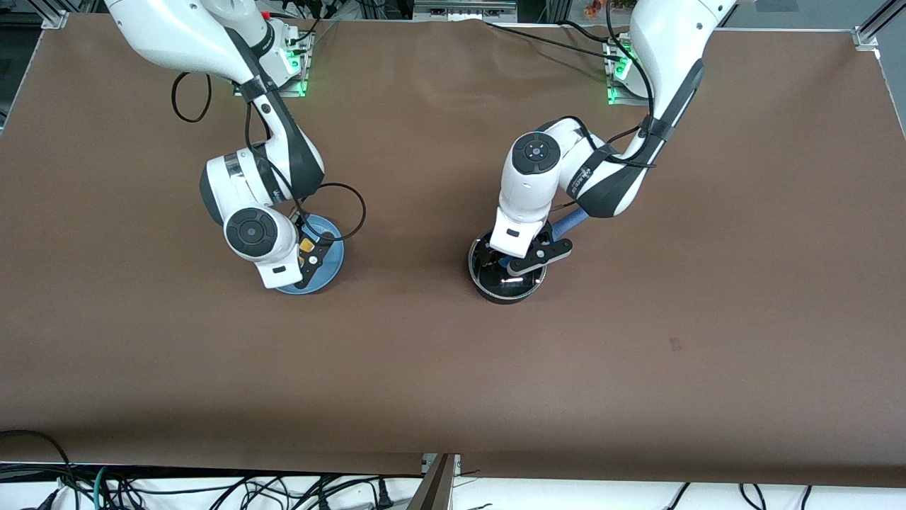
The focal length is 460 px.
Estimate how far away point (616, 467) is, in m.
0.960
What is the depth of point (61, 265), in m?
1.104
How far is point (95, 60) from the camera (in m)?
1.296
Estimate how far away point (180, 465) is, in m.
0.956
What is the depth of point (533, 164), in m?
0.650
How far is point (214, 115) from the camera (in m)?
1.235
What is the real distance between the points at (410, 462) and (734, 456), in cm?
68.0
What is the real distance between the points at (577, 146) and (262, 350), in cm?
79.8
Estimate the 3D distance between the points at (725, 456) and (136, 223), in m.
1.450
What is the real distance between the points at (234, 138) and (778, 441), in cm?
146.3
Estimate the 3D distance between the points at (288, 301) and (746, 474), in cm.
105.5
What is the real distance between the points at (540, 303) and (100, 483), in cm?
100.7
